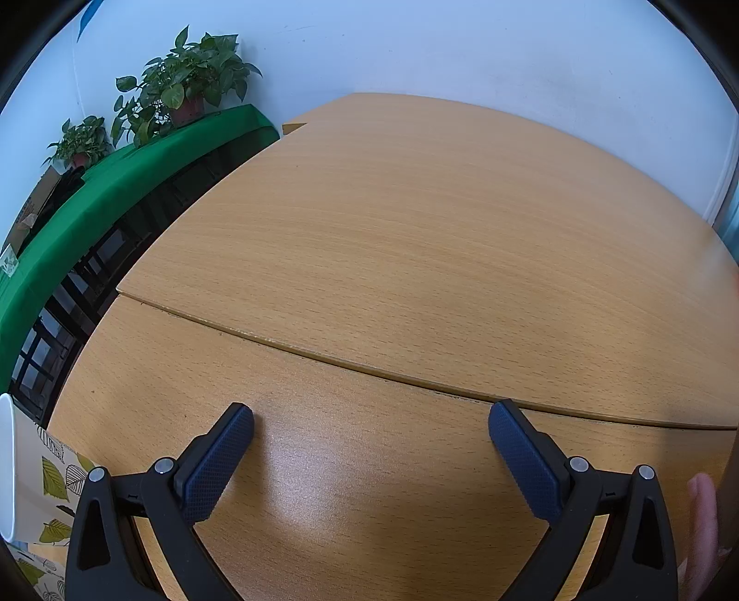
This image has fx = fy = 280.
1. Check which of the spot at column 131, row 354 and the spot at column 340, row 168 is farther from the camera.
Depth comparison of the spot at column 131, row 354 and the spot at column 340, row 168: the farther is the spot at column 340, row 168.
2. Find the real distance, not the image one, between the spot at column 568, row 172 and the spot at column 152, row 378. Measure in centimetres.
The vector from the spot at column 568, row 172 to the spot at column 152, row 378 has a length of 49.6 cm.
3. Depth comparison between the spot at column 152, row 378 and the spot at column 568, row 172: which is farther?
In terms of distance to the camera, between the spot at column 152, row 378 and the spot at column 568, row 172 the larger belongs to the spot at column 568, row 172.
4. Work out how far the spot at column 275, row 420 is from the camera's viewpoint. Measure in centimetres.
The spot at column 275, row 420 appears at a camera distance of 11.1 cm.
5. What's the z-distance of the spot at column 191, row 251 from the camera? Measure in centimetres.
Seen from the camera, the spot at column 191, row 251 lies at a depth of 17.8 cm.
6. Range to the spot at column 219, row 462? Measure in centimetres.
Seen from the camera, the spot at column 219, row 462 lies at a depth of 7.5 cm.
